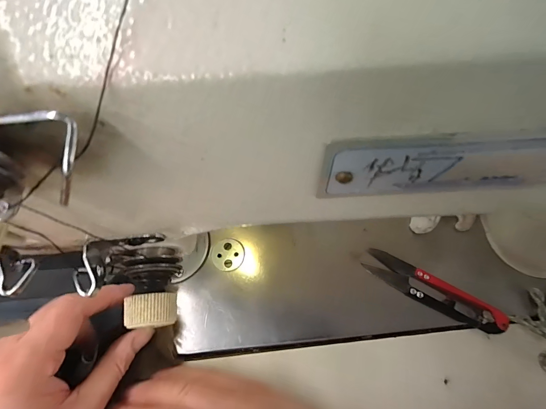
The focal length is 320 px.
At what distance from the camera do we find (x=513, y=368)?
23.0cm

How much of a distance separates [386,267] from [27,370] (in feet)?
0.77

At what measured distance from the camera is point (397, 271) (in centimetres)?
25.0

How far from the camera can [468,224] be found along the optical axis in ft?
0.85

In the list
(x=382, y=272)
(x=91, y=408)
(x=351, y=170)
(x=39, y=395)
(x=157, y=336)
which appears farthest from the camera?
(x=382, y=272)

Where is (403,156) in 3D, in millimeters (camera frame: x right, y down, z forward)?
(29, -11, 71)

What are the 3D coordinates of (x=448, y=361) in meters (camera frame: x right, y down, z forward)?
(0.127, 0.115, 0.232)

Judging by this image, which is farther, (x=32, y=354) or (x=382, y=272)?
(x=382, y=272)

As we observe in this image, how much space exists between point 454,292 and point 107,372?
0.25 metres

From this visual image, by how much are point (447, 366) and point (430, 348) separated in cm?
1.7

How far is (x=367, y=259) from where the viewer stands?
25.8 centimetres

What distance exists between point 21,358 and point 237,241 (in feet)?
0.50

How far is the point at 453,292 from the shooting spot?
24.5cm

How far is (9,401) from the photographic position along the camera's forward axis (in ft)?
0.51

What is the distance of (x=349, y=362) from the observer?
23.5 centimetres

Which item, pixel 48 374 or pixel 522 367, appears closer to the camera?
pixel 48 374

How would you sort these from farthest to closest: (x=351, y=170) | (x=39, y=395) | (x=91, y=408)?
(x=91, y=408)
(x=39, y=395)
(x=351, y=170)

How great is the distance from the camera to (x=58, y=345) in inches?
7.01

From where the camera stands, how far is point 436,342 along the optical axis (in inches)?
9.23

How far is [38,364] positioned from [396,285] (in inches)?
9.26

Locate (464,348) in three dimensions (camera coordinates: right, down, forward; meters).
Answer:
(0.140, 0.105, 0.234)

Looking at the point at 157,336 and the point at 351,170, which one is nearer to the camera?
the point at 351,170
